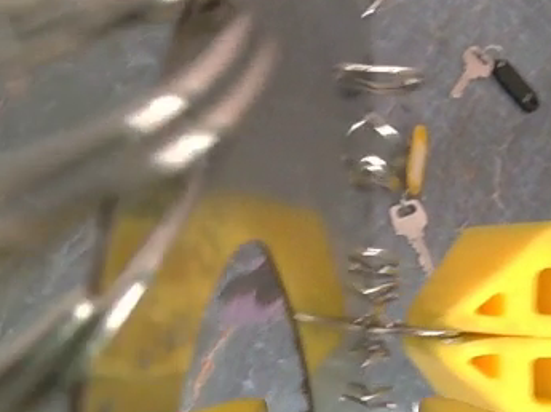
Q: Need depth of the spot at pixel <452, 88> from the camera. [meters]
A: 0.444m.
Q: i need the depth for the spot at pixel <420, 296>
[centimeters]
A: 14.0cm.
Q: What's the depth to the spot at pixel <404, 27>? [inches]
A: 17.5in.
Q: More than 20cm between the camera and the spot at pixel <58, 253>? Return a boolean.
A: True
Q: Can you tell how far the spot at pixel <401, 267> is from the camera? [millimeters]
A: 390mm.
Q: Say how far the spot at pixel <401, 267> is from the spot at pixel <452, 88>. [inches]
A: 5.6in.
